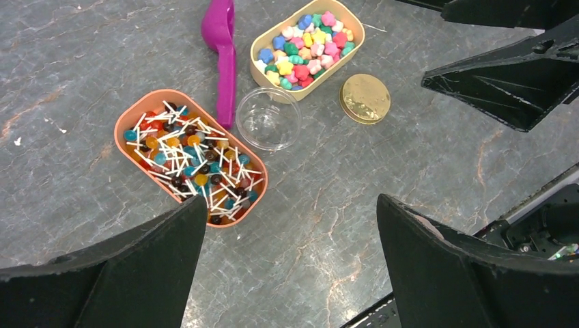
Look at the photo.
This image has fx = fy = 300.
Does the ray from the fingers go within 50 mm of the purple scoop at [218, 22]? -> Nope.
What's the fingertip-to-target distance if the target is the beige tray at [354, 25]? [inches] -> Roughly 16.2 in.
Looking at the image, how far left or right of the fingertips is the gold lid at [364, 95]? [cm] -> 11.5 cm to the right.
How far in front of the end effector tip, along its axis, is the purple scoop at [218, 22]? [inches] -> Roughly 12.5 in.
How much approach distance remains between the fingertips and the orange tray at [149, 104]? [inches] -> Roughly 8.4 in.
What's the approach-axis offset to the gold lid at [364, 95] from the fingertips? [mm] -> Roughly 297 mm.
